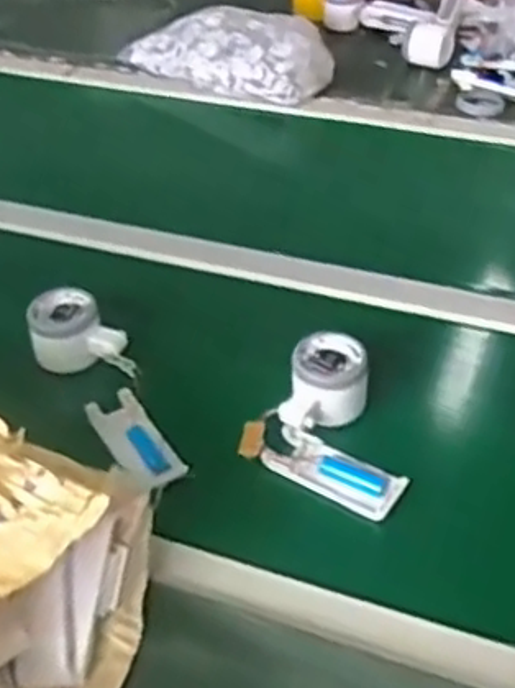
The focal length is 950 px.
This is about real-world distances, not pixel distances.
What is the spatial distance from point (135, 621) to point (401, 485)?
0.703ft

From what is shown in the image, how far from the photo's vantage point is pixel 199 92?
128.9cm

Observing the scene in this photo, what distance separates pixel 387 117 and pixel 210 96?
0.803 feet

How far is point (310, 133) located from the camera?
1.258 meters

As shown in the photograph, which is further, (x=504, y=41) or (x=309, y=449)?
(x=504, y=41)

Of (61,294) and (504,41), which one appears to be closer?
(61,294)

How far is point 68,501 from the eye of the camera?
55.9 cm

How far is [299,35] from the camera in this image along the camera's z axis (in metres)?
1.259

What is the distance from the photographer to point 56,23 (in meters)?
1.775

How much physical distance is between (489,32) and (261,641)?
1.044 m

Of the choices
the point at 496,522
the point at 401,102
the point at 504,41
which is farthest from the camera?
the point at 504,41

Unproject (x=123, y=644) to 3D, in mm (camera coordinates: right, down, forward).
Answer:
(-85, 188, 627)

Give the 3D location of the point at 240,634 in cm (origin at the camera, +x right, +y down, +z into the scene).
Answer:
(-1.0, 17.2, 59.2)

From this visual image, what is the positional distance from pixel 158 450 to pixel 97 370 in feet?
0.540

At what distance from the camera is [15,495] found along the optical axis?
0.567 metres

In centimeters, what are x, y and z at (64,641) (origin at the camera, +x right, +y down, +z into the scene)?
(-11.7, 17.9, 60.1)

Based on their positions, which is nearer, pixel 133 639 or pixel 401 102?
pixel 133 639

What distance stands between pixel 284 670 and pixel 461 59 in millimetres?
992

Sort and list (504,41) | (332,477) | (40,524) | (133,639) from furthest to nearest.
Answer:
(504,41), (332,477), (133,639), (40,524)

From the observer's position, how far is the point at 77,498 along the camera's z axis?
561 millimetres

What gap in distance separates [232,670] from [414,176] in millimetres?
847

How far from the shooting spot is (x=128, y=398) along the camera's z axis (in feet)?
2.598

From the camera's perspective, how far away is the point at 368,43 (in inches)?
55.64
